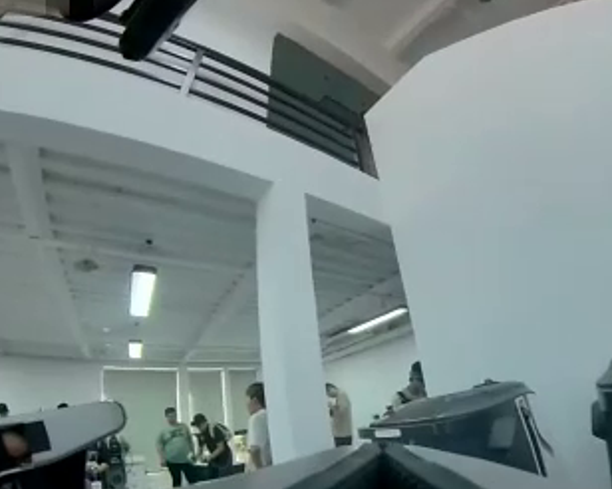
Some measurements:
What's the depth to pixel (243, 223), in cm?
254.4 cm
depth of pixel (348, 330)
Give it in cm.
453.3 cm
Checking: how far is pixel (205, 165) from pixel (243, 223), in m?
0.935 m
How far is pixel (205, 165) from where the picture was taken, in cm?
164.2 cm
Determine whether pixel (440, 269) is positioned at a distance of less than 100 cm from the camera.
No
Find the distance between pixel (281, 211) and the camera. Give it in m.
1.716 m
